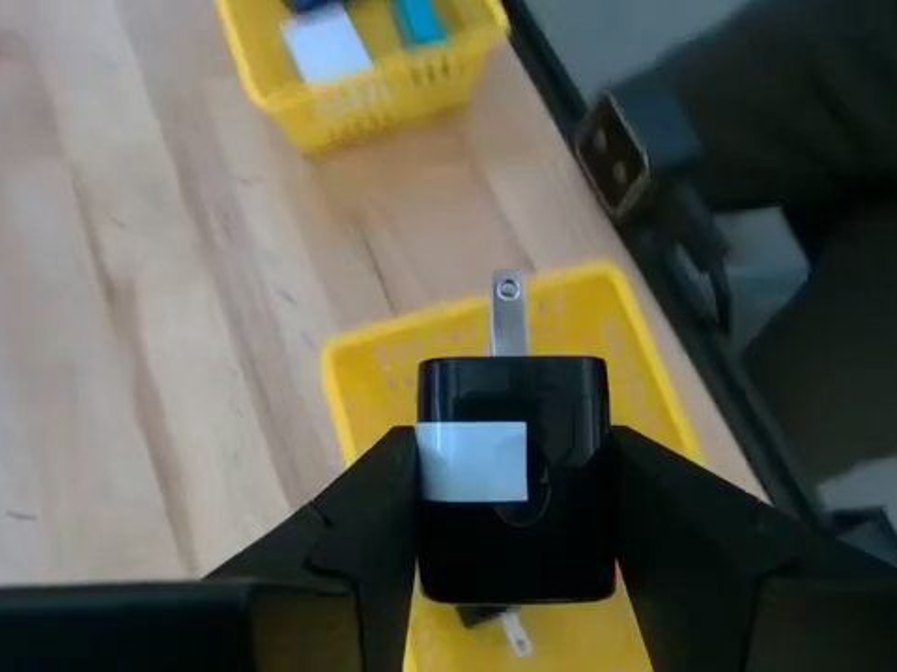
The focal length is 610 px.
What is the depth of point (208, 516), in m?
0.250
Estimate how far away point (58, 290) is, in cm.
27.7
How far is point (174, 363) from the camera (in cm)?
26.9
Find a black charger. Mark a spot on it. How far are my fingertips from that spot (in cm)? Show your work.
Where the fingertips would meet: at (507, 448), depth ≈ 11.0 cm
Black charger: at (514, 506), depth ≈ 9.5 cm
Ahead = object depth - fingertip depth = 9.5 - 11.0 = -1.5 cm
Right of the fingertips ≈ 0.0 cm
Down from the fingertips ≈ 0.7 cm
Straight-line distance = √(ahead² + right² + down²) = √((-1.5)² + 0.0² + 0.7²) = 1.7 cm
